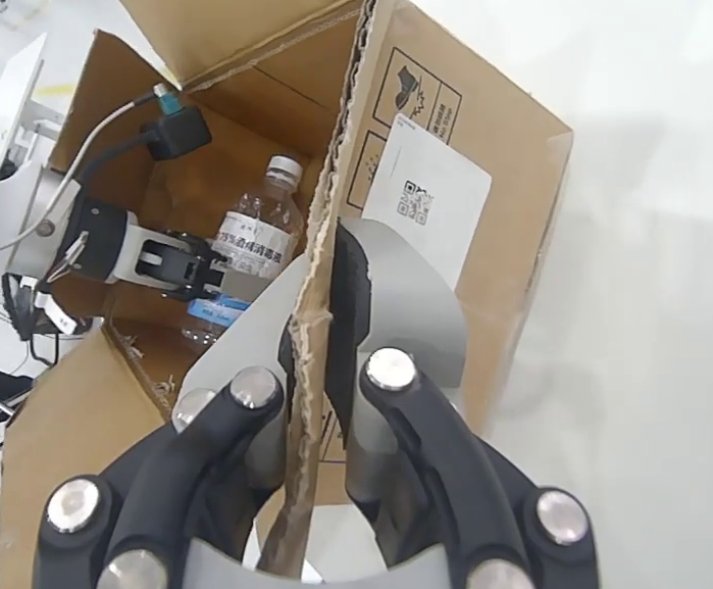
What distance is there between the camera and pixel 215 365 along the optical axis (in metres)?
0.094

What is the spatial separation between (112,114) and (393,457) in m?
0.365

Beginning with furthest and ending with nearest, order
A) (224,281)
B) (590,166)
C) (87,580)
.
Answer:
1. (224,281)
2. (590,166)
3. (87,580)

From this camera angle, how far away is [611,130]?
12.93 inches

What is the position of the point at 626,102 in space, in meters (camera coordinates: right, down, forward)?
(0.182, -0.129, 0.324)

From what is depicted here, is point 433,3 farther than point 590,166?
Yes

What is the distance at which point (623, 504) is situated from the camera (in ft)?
0.937

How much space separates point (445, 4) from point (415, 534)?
0.492 metres

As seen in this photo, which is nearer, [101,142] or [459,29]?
[101,142]

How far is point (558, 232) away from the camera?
0.339m

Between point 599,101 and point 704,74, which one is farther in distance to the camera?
point 599,101

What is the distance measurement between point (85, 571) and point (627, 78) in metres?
0.391

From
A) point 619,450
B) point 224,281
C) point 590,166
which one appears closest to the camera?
point 619,450

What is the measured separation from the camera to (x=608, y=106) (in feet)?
1.090

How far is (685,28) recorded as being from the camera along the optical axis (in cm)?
30.6

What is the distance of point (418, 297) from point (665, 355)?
9.84 inches

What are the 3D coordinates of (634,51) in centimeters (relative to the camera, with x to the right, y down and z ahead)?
(19.2, -16.7, 32.6)

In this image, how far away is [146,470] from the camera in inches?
2.86

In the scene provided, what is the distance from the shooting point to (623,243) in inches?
12.21

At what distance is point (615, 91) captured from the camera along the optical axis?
33.1cm

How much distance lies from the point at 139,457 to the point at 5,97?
2.560 meters

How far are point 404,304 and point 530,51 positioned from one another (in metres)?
0.368

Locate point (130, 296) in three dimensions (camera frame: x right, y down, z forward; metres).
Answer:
(-0.193, 0.003, 0.407)
